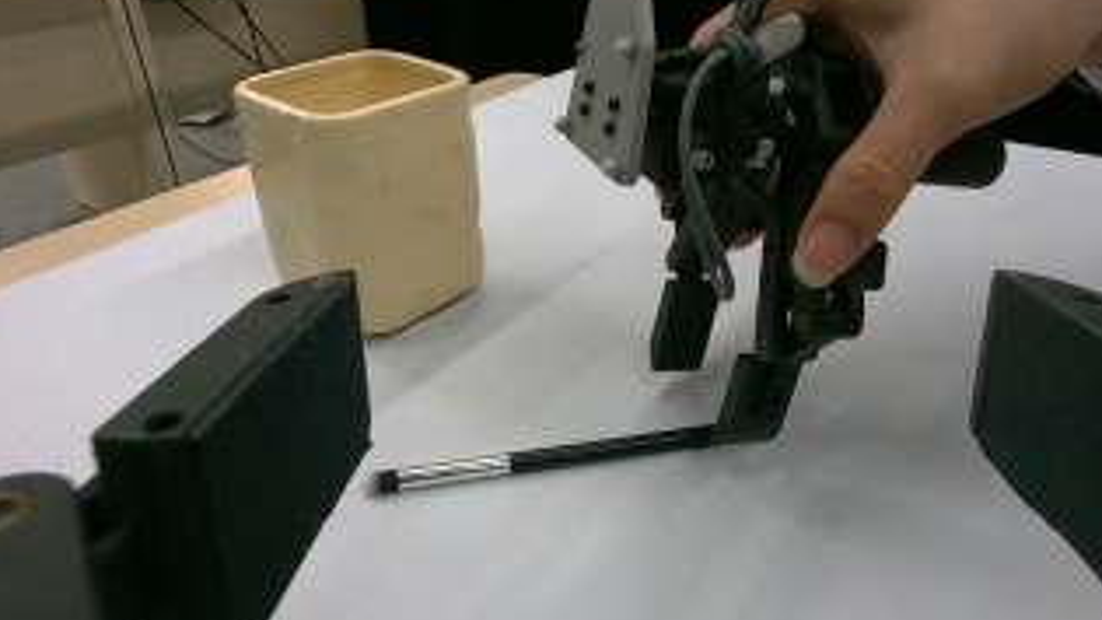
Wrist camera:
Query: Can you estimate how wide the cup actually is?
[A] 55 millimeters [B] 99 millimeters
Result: B
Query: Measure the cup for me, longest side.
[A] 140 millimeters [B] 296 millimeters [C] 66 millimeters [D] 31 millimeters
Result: A
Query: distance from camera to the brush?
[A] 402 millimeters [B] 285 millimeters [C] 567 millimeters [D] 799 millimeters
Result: B
